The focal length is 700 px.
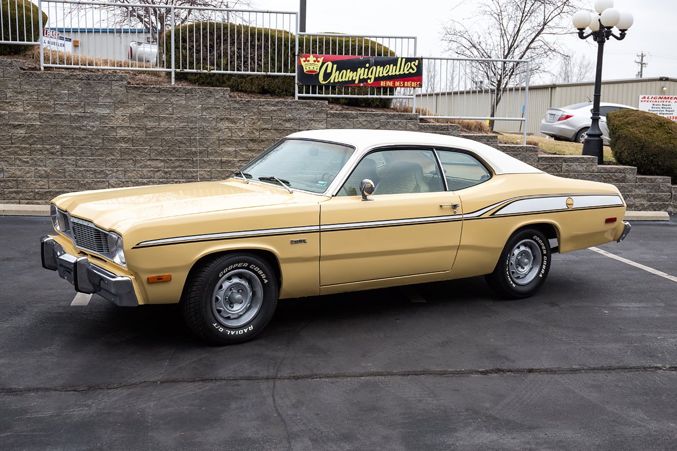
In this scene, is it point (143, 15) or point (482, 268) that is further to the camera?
point (143, 15)

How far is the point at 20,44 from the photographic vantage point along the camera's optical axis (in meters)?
12.1

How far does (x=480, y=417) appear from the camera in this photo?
407 cm

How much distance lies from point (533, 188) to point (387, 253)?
178 centimetres

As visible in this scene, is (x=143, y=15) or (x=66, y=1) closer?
(x=66, y=1)

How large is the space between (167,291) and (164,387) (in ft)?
2.30

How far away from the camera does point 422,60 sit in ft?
43.2

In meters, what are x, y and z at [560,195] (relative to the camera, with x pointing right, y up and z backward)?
(2.14, 0.29, -6.71)

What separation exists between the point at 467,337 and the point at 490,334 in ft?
0.73

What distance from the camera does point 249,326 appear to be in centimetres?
517

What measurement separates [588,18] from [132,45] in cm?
949

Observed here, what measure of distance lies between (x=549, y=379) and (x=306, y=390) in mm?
1645

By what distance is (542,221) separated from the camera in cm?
657

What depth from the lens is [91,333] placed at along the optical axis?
17.7 feet

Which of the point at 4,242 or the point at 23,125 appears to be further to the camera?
the point at 23,125

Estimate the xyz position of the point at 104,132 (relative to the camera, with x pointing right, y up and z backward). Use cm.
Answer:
(-397, 157, -1182)

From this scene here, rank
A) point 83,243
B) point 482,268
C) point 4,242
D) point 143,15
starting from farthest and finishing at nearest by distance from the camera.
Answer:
point 143,15, point 4,242, point 482,268, point 83,243

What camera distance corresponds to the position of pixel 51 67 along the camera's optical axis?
12.3 metres

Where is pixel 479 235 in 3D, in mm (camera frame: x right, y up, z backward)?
(1255, -88, -6199)

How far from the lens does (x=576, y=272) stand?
26.6 ft

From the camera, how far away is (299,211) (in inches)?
207

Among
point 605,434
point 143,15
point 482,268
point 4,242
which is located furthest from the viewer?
point 143,15

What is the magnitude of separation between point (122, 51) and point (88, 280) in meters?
8.59
